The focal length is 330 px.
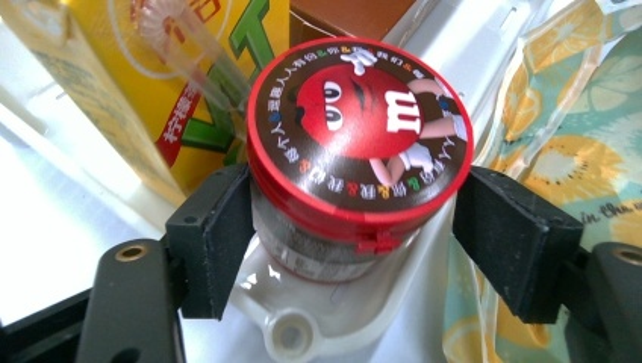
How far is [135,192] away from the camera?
154 millimetres

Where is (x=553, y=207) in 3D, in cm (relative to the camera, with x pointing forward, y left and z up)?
(7.4, -5.2, -0.6)

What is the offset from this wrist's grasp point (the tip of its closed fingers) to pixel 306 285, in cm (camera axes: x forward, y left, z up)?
(3.2, 1.6, -4.3)

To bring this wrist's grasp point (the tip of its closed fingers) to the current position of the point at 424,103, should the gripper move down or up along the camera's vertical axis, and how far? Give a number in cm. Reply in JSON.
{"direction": "up", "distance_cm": 2.1}

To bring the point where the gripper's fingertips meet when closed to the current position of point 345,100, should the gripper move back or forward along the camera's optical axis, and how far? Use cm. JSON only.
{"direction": "back", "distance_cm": 3.4}

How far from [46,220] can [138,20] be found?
130 mm

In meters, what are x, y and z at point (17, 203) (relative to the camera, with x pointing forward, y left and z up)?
(0.150, 0.139, -0.010)

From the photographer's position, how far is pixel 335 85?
3.14 inches

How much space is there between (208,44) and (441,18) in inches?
8.63

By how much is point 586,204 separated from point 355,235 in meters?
0.09

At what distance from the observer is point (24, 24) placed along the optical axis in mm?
72

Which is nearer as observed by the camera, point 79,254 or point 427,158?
point 427,158

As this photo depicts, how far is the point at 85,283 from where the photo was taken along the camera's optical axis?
0.451 ft

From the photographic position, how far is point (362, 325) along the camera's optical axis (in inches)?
5.54

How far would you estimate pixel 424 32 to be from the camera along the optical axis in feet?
0.78

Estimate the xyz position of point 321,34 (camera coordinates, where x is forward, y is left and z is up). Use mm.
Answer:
(142, 0, 64)

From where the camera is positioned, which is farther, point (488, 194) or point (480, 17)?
point (480, 17)

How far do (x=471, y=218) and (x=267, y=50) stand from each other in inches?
3.34

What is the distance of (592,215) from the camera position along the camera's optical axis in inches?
4.23

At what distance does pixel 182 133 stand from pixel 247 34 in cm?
3.6

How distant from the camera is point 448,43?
23.4 centimetres

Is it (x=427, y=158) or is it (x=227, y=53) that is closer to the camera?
(x=427, y=158)

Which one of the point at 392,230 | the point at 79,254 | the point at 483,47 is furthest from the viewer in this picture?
the point at 483,47

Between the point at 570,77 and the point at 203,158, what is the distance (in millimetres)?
165

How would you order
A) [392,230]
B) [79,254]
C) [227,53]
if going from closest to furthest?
[392,230] → [227,53] → [79,254]

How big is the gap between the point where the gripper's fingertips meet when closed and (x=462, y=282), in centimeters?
5.8

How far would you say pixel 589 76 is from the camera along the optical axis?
14.7 cm
